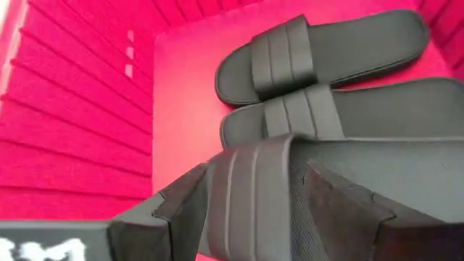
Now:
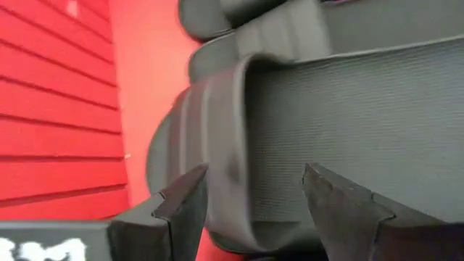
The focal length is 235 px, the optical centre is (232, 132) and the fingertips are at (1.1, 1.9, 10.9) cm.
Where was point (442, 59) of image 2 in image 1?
[435, 152]
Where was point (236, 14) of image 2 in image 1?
[265, 90]
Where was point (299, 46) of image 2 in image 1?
[317, 123]
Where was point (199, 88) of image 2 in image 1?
[247, 150]
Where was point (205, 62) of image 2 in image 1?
[236, 124]
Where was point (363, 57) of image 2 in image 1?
[374, 143]
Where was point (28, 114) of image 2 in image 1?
[79, 153]
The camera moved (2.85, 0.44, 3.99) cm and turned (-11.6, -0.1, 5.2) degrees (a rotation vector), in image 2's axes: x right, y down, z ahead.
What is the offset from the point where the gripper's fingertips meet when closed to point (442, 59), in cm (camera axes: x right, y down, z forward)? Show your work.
In image 1: (435, 152)
Lens distortion: small
With the camera's turn undone = (435, 152) rotated by (11.6, 0.1, -5.2) degrees = (437, 85)
Shift in y = 85 - 59 = 26 px
Pixels from centre = 85 - 132 = -47 px
Depth = (focal length * move down - pixels from centre * move ahead) / shift = (235 * 0.44 - (-47) * 3.99) / 26 = (103.4 - (-187.53)) / 26 = 290.93 / 26 = 11.2 cm
Right of the camera = (x - centre x) * depth / focal length = (442 - 232) * 11.2 / 235 = 10.0 cm
Down from the camera = (y - centre y) * depth / focal length = (59 - 132) * 11.2 / 235 = -3.5 cm
Offset = (right, down, depth) - fingertips = (10.0, -3.5, 11.2) - (1.1, 1.9, 10.9) = (8.9, -5.4, 0.3) cm
Between the fingers? no
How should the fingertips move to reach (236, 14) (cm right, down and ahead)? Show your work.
In image 1: (265, 90)
Lens distortion: small
With the camera's turn undone = (265, 90) rotated by (11.6, 0.1, -5.2) degrees = (261, 35)
Shift in x = 261 - 236 = 25 px
Pixels from centre = 261 - 232 = 29 px
Depth = (focal length * move right - pixels from centre * move ahead) / shift = (235 * 2.85 - 29 * 3.99) / 25 = (669.75 - 115.71) / 25 = 554.04 / 25 = 22.2 cm
Right of the camera = (x - centre x) * depth / focal length = (236 - 232) * 22.2 / 235 = 0.4 cm
Down from the camera = (y - centre y) * depth / focal length = (14 - 132) * 22.2 / 235 = -11.1 cm
Offset = (right, down, depth) - fingertips = (0.4, -11.1, 22.2) - (1.1, 1.9, 10.9) = (-0.7, -13.0, 11.3) cm
Between the fingers? no
